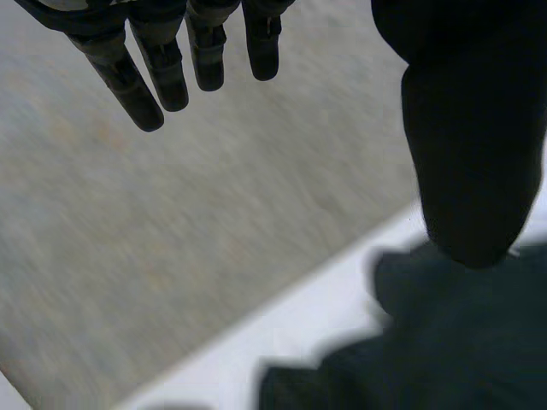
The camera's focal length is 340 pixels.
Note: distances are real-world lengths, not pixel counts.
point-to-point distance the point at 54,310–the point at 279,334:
14.5 inches
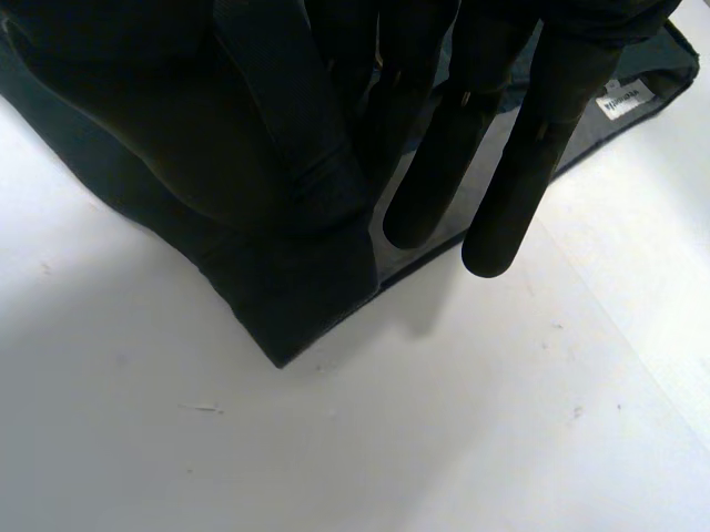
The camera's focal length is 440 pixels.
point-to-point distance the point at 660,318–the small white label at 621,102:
6.3 inches
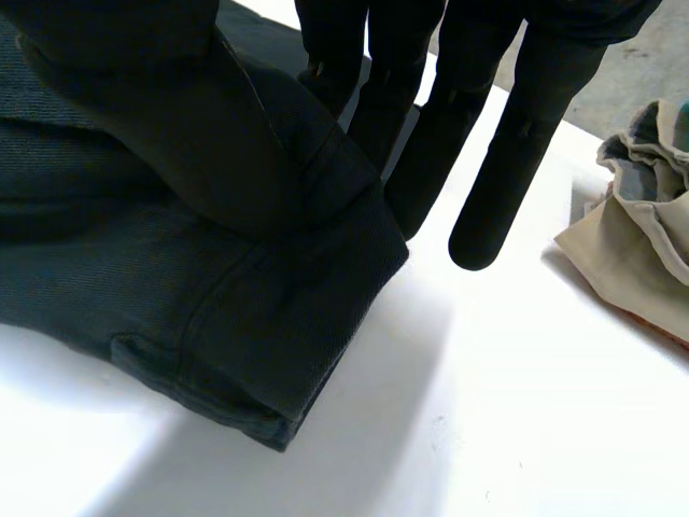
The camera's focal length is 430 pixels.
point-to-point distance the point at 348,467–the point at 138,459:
2.9 inches
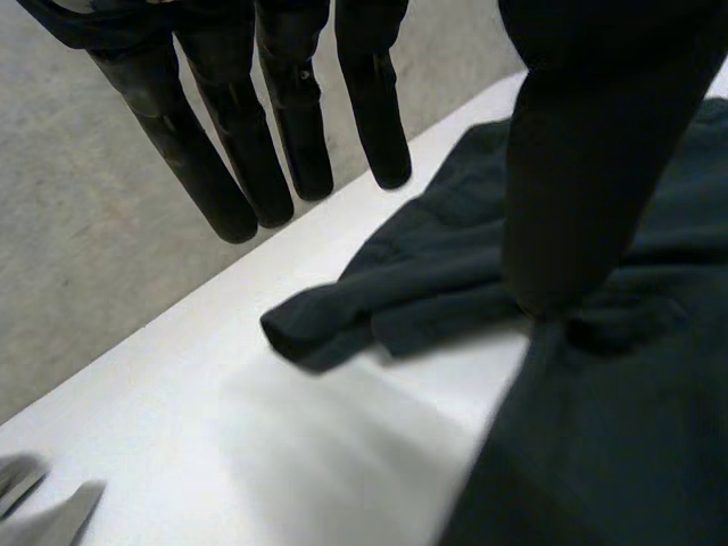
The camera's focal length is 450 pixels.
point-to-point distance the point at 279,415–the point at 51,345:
16.4 inches
